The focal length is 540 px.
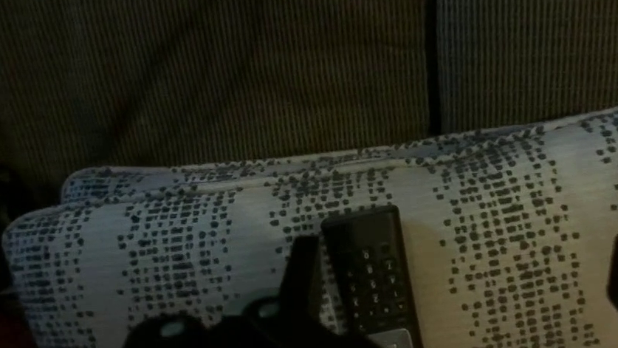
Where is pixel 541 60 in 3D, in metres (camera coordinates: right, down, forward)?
(0.202, -0.099, 0.456)

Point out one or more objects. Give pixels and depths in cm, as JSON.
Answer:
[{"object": "speckled pillow", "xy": [519, 231], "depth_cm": 34.3}, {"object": "remote control", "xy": [373, 287], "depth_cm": 34.0}]

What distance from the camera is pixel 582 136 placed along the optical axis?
1.180ft

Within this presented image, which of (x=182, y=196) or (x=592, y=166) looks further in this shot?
(x=182, y=196)

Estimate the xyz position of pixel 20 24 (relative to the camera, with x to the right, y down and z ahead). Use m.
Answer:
(-0.275, -0.143, 0.558)

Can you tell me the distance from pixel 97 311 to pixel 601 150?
1.255 ft

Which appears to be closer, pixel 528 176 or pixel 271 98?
pixel 528 176

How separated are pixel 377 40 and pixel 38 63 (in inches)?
13.15

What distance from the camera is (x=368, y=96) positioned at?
514 mm

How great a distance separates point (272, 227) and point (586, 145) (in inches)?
8.86

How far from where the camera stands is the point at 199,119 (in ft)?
1.80

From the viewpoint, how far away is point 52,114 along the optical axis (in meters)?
0.58

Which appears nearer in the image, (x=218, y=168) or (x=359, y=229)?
(x=359, y=229)

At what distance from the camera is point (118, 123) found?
22.21 inches

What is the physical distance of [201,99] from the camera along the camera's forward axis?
543 mm

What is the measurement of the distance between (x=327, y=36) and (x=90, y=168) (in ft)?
0.86

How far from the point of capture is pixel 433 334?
34.9cm

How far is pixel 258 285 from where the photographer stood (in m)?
0.39
